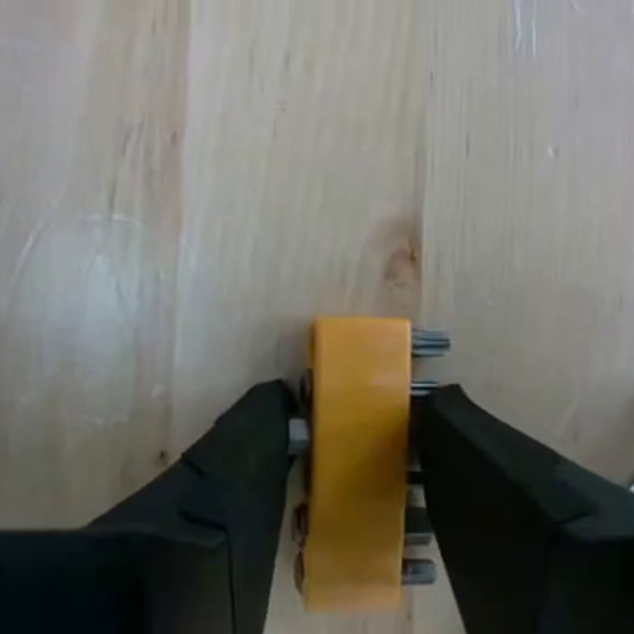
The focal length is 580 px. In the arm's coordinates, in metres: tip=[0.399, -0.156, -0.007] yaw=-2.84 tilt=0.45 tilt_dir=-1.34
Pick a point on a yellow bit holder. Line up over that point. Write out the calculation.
Yellow bit holder: pixel (360, 441)
Spot straight below the gripper: (366, 410)
Gap right in the picture ≈ -0.003 m
Gap up in the picture ≈ -0.004 m
Picture right, in the arm's axes = (cos(yaw), sin(yaw)) = (cos(-2.84), sin(-2.84)) = (-0.955, -0.297)
Picture up, in the arm's axes = (-sin(yaw), cos(yaw)) = (0.297, -0.955)
Move = gap right · picture right + gap up · picture up = -0.003 · (-0.955, -0.297) + (-0.004) · (0.297, -0.955) = (0.002, 0.005) m
Target = tip + move = (0.399, -0.156) + (0.002, 0.005) = (0.401, -0.151) m
Distance to move = √(0.002² + 0.005²) = 0.005 m
Lined up before moving (within 0.02 m)? 0.005 < 0.02, so yes
